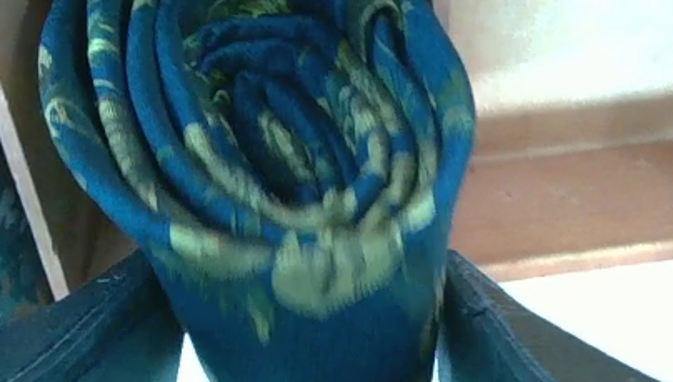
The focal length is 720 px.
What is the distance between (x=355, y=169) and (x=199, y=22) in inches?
1.56

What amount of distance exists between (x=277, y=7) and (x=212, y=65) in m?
0.017

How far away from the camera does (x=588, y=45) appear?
7.53 inches

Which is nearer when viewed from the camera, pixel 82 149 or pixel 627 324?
pixel 82 149

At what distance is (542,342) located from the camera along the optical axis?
94 mm

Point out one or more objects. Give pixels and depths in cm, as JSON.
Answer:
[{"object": "orange tray", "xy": [625, 196], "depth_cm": 18.7}]

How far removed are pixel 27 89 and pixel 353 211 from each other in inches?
3.01

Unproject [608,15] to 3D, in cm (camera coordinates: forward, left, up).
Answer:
(18.8, -7.1, 4.6)

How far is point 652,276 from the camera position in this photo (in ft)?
0.787

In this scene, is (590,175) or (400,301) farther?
(590,175)

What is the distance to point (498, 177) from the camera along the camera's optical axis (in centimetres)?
20.0

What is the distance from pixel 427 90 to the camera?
4.57 inches

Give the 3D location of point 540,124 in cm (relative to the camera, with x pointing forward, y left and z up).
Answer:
(20.3, -5.7, 1.9)

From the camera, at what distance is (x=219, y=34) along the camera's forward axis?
0.419 feet

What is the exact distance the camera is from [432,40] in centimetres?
11.7

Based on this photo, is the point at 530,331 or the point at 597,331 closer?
the point at 530,331

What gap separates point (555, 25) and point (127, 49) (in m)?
0.117

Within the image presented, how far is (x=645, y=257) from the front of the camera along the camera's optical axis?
170 millimetres
